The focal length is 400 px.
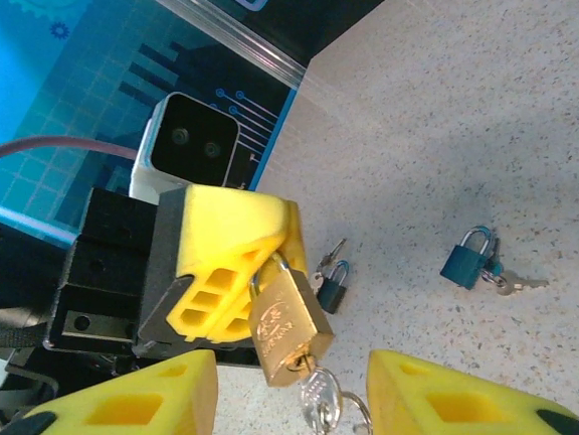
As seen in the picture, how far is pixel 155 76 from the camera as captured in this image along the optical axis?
75.9 cm

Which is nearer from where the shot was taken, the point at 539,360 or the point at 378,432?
the point at 378,432

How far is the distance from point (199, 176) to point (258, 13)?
2.175 feet

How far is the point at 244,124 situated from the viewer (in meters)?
0.836

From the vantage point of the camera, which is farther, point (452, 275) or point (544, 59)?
point (544, 59)

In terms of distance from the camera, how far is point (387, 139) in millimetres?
427

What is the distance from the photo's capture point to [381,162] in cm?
41.9

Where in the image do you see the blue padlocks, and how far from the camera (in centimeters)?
(334,285), 37.4 centimeters

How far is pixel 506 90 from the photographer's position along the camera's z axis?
309 mm

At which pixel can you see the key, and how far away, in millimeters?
(315, 391), 98 millimeters

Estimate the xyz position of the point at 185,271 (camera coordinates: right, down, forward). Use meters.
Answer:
(-0.033, 0.017, 0.124)

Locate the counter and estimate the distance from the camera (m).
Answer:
[486, 129], 0.309 m

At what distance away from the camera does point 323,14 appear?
0.693 meters

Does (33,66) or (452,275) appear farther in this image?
(33,66)

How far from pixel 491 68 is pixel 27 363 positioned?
15.85 inches

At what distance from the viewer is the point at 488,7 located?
1.231ft

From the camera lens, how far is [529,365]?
0.206 metres

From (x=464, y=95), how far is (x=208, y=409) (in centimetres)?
34.9

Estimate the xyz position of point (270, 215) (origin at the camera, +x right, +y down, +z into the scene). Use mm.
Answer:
(-6, 0, 126)

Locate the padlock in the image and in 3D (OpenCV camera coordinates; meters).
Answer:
(286, 325), at (-0.001, 0.030, 0.109)

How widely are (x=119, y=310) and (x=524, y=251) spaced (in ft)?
0.744
